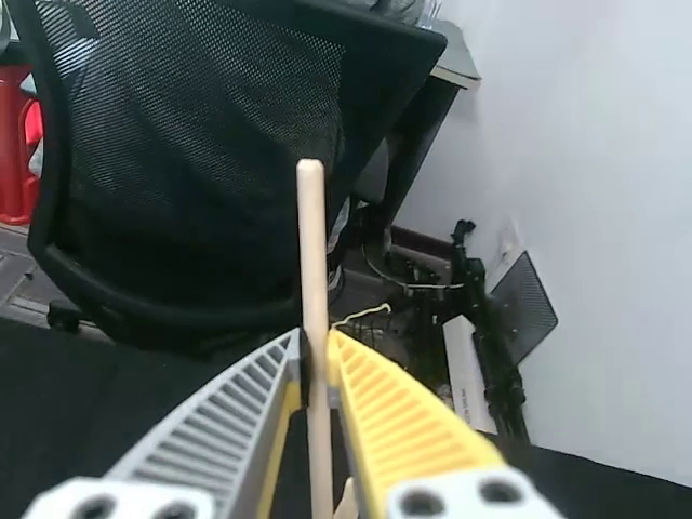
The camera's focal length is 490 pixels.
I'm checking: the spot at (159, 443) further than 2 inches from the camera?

Yes

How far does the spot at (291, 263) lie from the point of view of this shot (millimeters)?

706 millimeters

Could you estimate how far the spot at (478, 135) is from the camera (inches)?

53.6 inches

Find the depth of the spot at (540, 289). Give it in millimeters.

1104 millimeters

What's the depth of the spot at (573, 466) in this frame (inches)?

15.9 inches

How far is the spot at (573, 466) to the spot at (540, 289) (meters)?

0.755 meters

